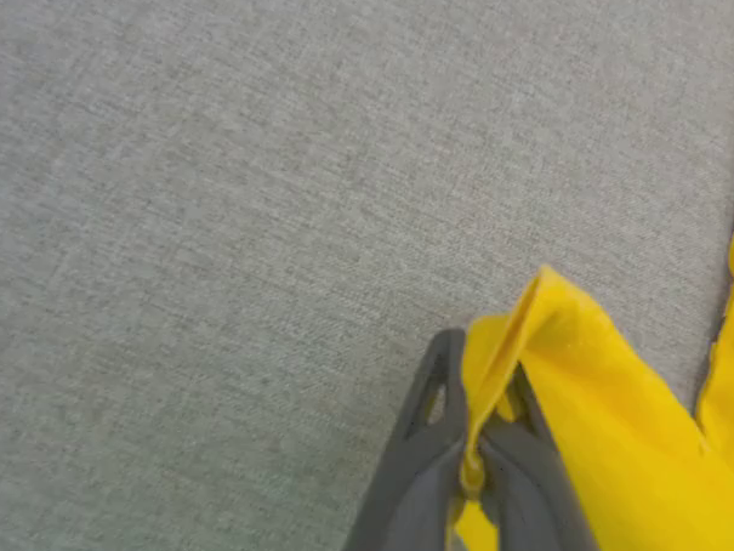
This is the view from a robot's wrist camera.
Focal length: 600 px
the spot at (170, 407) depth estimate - 13.7 cm
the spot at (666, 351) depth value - 16.1 cm
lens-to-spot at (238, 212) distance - 15.1 cm
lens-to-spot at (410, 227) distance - 15.8 cm
